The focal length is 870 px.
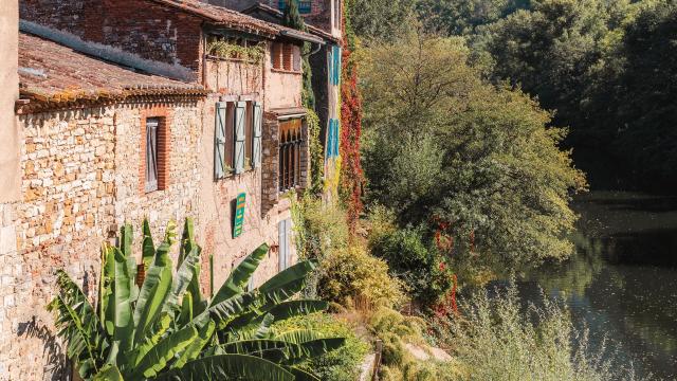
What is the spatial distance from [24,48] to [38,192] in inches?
126

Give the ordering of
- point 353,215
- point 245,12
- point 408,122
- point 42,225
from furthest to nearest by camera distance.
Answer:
1. point 408,122
2. point 353,215
3. point 245,12
4. point 42,225

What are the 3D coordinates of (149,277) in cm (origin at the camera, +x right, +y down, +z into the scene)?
(-255, 118, 1175)

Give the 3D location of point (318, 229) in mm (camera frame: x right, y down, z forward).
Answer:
(-532, 1050, 23656)

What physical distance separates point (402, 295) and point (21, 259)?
17.1m

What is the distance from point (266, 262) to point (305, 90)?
5653 millimetres

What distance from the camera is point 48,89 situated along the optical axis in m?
9.77

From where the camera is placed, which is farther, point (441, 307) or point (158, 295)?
point (441, 307)

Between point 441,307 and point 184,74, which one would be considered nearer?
point 184,74

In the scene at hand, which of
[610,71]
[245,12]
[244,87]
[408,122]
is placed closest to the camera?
[244,87]

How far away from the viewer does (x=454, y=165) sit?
33.2 metres

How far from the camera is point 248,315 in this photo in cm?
1379

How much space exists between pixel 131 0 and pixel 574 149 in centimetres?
5909

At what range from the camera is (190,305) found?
12.8 meters

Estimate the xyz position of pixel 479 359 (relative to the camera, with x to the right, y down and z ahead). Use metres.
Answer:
(2.70, 3.23, 16.64)

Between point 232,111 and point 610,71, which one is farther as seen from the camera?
point 610,71

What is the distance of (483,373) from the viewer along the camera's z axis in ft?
53.6

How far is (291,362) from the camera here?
13.4 metres

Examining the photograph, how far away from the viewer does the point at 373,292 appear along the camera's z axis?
23.3 meters

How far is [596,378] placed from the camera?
1587cm

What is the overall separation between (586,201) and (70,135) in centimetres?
4720

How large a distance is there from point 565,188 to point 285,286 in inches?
863

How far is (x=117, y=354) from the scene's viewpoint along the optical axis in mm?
11289
